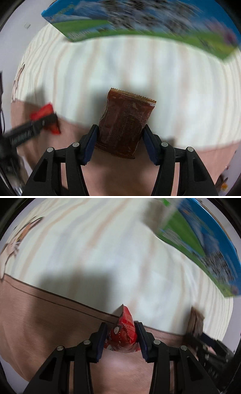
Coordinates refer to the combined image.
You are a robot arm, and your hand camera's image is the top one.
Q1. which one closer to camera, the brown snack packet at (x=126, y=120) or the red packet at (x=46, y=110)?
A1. the brown snack packet

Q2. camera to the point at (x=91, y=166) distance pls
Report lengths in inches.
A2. approximately 4.6 inches

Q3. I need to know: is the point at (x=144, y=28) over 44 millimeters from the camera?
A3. yes

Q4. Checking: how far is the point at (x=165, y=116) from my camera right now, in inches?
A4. approximately 3.9 inches

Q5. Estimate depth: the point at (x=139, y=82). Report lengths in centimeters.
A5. approximately 10.7 centimeters

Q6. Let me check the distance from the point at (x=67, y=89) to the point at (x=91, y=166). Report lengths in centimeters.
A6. approximately 12.7 centimeters

